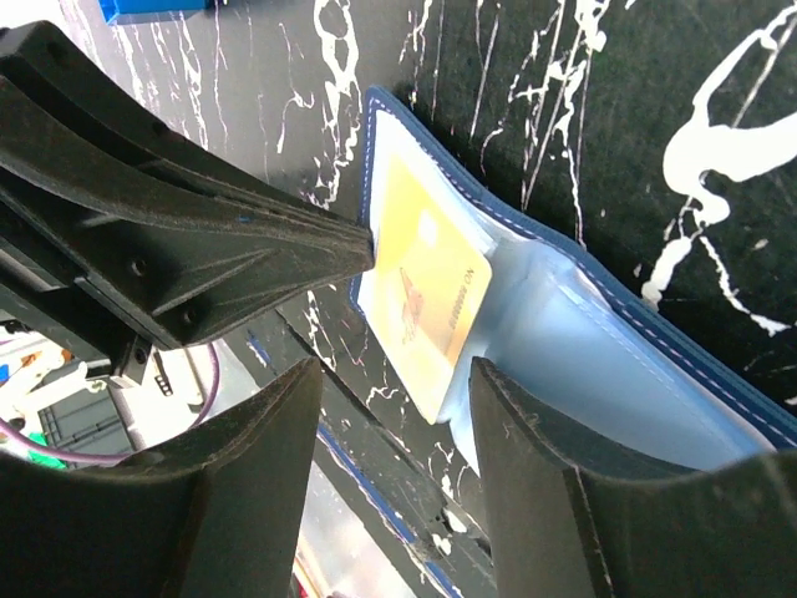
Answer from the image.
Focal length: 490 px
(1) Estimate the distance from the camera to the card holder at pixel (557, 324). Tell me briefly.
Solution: Roughly 116 millimeters.
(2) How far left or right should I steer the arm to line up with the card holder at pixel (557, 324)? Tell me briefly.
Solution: Probably 39 millimeters right.
